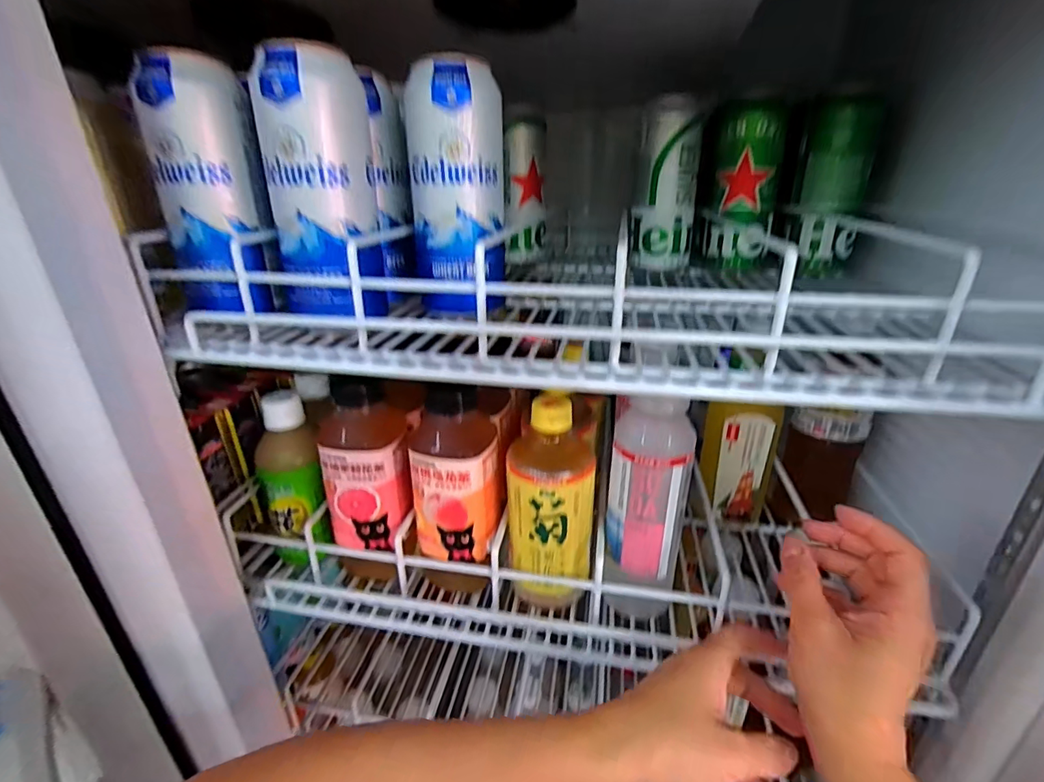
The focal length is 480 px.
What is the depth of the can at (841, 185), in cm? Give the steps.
Edges: (852, 92), (810, 278)
Actual span ≈ 19.0 cm
Span in the image = √((852 - 810)² + (278 - 92)²) = 191 px
Distance from the camera = focal length · actual span / span in the image = 480 · 19.0 / 191 = 47.7 cm
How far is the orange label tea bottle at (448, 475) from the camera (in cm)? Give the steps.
Edges: (451, 384), (461, 592)
Actual span ≈ 16.9 cm
Span in the image = √((461 - 451)² + (592 - 384)²) = 208 px
Distance from the camera = focal length · actual span / span in the image = 480 · 16.9 / 208 = 39.0 cm
